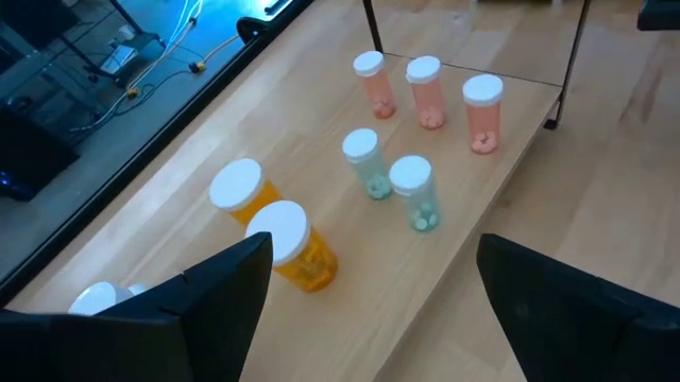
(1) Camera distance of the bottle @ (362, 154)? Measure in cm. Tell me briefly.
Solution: The bottle @ (362, 154) lies at roughly 24.1 centimeters from the camera.
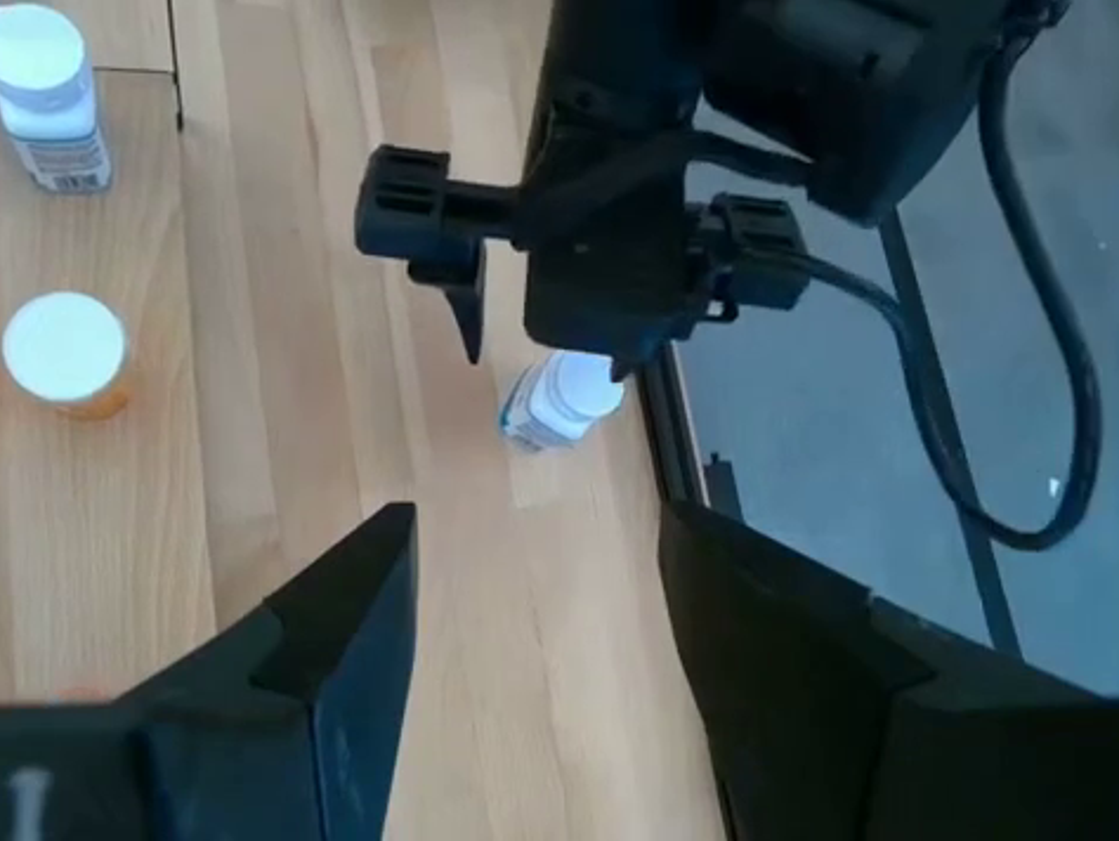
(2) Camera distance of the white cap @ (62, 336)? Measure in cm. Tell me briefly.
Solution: The white cap @ (62, 336) lies at roughly 30.6 centimeters from the camera.
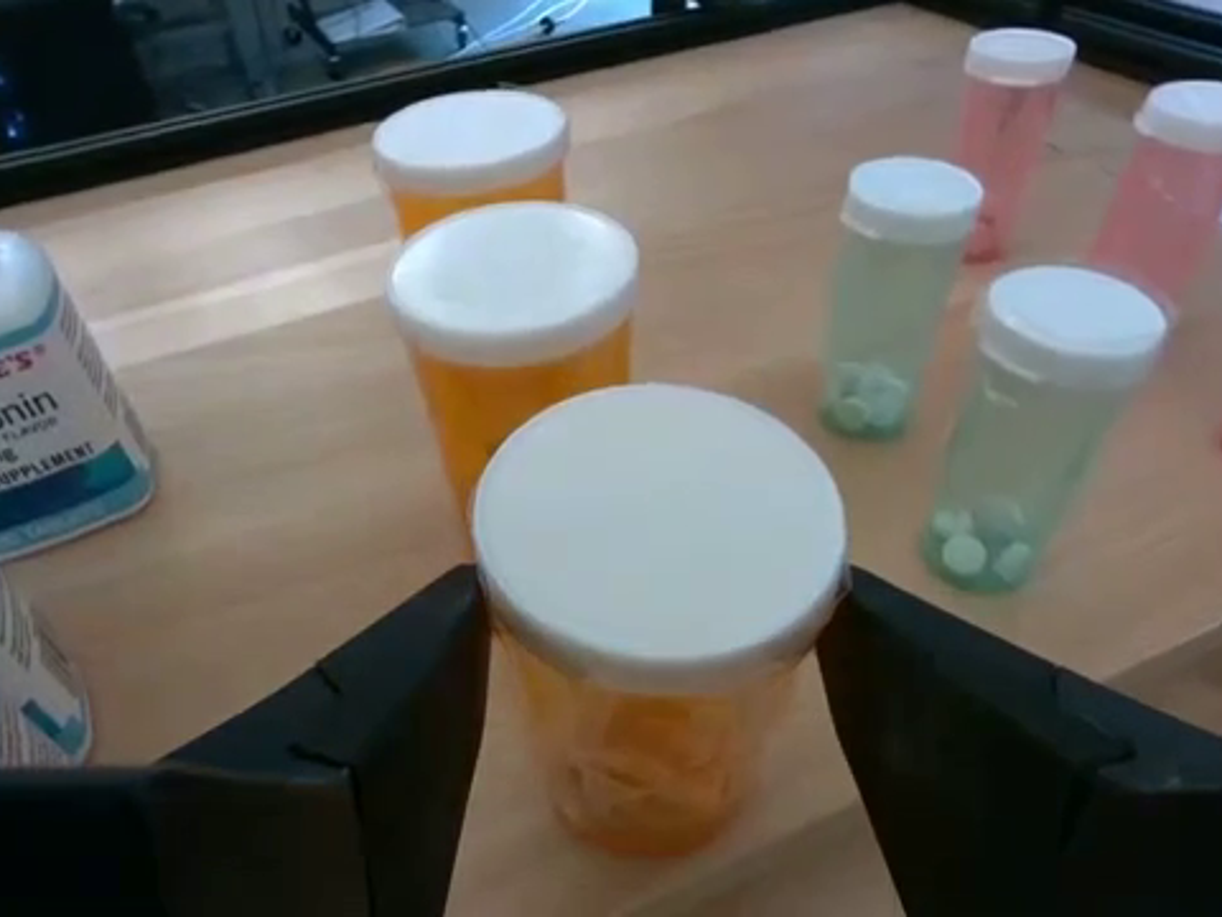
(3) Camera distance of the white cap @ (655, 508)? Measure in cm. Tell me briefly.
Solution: The white cap @ (655, 508) lies at roughly 10.0 centimeters from the camera.
